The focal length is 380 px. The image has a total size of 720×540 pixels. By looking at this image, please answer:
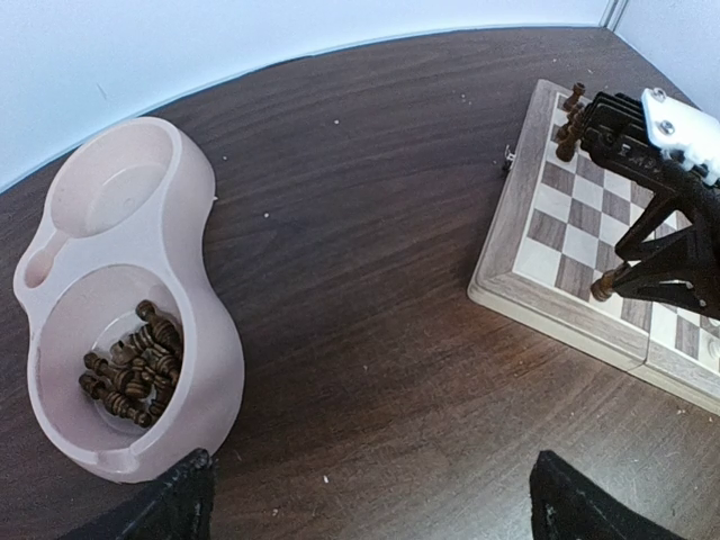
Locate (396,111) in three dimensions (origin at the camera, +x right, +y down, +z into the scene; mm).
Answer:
(27, -168, 352)

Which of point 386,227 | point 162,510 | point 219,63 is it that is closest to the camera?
point 162,510

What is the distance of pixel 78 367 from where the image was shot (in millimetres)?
215

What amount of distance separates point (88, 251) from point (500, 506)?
327 millimetres

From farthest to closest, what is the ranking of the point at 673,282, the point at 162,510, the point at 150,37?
the point at 150,37 → the point at 673,282 → the point at 162,510

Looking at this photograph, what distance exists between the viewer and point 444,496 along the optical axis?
20.7cm

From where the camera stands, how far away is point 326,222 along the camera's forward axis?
0.954 feet

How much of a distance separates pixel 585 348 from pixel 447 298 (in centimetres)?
11.1

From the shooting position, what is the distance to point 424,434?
0.736 ft

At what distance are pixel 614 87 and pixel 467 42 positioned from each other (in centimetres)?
22.3

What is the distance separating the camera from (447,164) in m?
0.32

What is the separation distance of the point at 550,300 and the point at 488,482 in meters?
0.13

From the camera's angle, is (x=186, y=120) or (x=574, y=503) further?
(x=186, y=120)

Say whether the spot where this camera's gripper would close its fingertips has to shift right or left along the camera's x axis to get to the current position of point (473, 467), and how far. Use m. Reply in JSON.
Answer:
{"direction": "right", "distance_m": 0.064}

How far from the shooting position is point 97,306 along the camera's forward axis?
0.734 ft

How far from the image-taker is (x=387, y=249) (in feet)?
0.92

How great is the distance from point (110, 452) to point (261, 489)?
0.311ft

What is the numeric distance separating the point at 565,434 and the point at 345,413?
15.2cm

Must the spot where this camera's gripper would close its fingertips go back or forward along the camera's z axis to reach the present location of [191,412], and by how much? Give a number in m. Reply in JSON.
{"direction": "forward", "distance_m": 0.091}

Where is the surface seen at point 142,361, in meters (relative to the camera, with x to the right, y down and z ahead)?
(-0.154, 0.055, 0.221)

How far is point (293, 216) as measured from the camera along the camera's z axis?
29.2 centimetres

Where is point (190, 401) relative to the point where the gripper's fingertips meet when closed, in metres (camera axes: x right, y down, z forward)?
(-0.098, 0.012, 0.089)

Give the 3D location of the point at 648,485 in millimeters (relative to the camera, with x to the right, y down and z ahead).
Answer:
(209, 153, 202)

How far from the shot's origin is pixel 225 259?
0.900ft

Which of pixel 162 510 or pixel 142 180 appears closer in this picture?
pixel 162 510

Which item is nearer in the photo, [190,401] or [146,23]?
[190,401]

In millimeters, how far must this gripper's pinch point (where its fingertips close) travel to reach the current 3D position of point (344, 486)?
138
